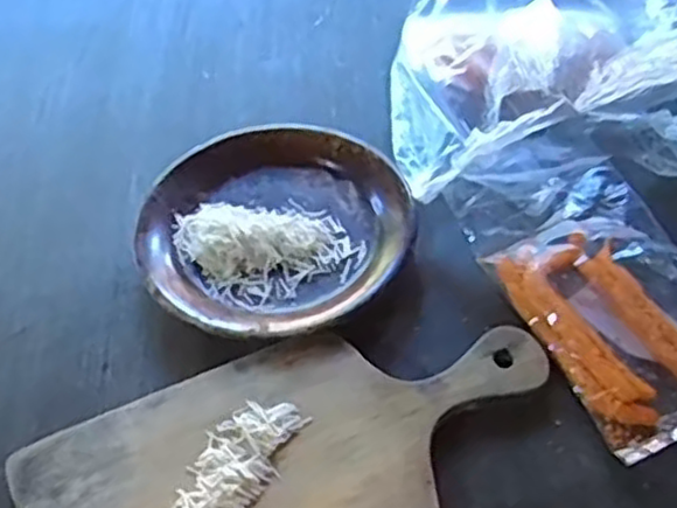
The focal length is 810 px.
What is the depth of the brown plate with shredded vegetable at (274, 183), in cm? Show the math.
Opposite edges: (134, 231), (416, 231)
Physical size ≈ 19.8 cm
Size in the image = 416 - 134 = 282 px
Distance = focal length * physical size / size in the image = 810 * 19.8 / 282 = 56.9 cm
